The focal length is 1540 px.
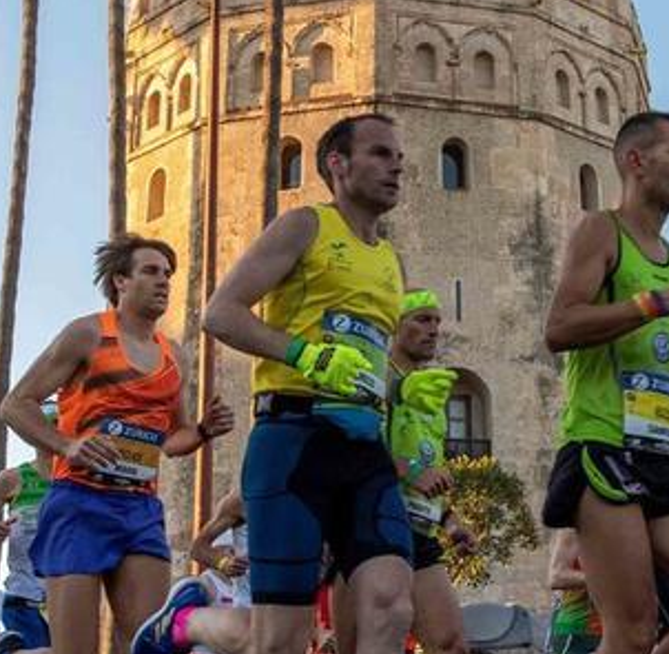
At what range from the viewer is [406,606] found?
15.0 feet

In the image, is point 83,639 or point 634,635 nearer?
point 634,635

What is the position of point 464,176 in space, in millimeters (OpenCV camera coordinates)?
(3527, -4102, 41628)

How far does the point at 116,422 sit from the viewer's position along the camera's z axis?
20.8ft

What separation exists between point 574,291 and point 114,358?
7.40 feet

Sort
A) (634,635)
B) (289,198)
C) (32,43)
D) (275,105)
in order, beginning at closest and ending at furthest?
(634,635)
(275,105)
(32,43)
(289,198)

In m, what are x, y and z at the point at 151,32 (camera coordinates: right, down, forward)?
(-5.44, -8.78, 45.77)

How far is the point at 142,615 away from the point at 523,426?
33964 millimetres

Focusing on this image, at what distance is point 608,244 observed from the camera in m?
4.98

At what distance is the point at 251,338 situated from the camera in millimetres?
4567

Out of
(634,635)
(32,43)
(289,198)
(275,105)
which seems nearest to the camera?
(634,635)

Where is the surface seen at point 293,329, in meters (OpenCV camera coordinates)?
(-0.13, 0.01, 4.93)

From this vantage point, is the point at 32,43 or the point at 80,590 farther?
the point at 32,43

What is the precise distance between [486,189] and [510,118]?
7.28ft

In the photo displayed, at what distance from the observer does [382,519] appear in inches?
184

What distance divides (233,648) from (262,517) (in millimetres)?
1017

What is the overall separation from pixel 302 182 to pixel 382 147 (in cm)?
3628

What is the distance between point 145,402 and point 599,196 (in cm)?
3777

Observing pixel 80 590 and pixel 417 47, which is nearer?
pixel 80 590

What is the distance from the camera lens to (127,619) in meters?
6.26

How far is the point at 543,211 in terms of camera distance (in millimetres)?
41294

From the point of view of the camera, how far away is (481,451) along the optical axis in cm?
3932

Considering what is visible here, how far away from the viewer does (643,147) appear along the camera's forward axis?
205 inches
